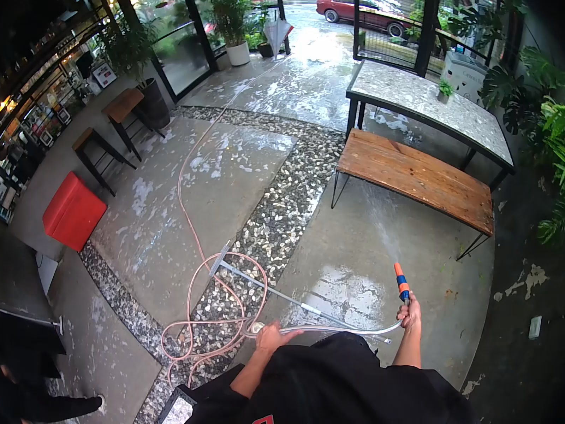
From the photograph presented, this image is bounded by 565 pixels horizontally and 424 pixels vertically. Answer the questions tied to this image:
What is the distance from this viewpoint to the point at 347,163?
1160 millimetres

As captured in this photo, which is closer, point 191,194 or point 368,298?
point 368,298

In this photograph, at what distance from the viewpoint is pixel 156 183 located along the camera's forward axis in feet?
6.348

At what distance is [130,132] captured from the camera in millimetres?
1980

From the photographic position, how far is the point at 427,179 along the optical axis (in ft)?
3.495

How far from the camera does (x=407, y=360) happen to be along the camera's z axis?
33.4 centimetres

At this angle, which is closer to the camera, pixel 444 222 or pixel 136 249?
pixel 444 222

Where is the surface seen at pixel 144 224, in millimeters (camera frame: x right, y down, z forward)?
(-1260, 99, 1701)

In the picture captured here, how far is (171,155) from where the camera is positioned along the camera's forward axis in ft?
6.941

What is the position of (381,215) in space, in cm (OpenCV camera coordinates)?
(49.3, 1.3, 100.8)

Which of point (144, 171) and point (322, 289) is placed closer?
point (322, 289)

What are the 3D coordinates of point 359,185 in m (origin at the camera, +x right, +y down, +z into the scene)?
(0.590, -0.206, 1.590)

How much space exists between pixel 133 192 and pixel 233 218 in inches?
51.93

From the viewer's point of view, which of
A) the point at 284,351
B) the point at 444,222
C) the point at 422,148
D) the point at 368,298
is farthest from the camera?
the point at 422,148

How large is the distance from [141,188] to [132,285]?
103.8cm

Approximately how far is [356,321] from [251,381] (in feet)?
3.230

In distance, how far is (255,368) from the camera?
1.305 feet

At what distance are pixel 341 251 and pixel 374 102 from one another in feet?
3.223

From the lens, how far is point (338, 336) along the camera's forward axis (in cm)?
40.1

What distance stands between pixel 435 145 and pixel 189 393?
285.3 cm

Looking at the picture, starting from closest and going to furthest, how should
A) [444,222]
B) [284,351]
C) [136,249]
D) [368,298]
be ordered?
[284,351]
[368,298]
[444,222]
[136,249]

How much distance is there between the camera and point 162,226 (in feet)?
5.449

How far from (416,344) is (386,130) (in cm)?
209.3
